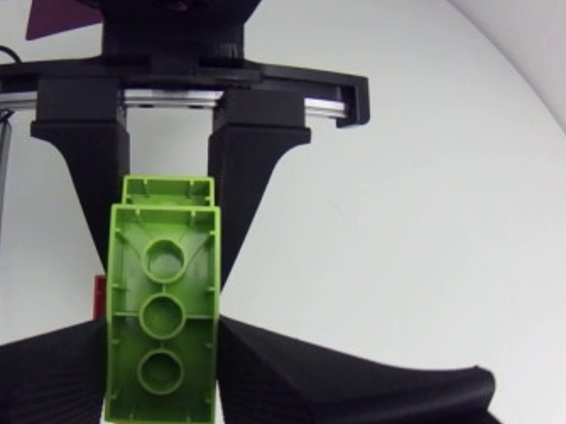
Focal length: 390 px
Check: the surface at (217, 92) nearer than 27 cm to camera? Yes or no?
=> yes
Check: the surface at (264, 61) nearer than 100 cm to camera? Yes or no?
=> yes
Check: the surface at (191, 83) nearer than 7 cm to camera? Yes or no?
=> no
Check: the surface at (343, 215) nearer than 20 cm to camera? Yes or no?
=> no
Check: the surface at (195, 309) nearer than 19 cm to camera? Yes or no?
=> yes
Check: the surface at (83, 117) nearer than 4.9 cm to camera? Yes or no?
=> no
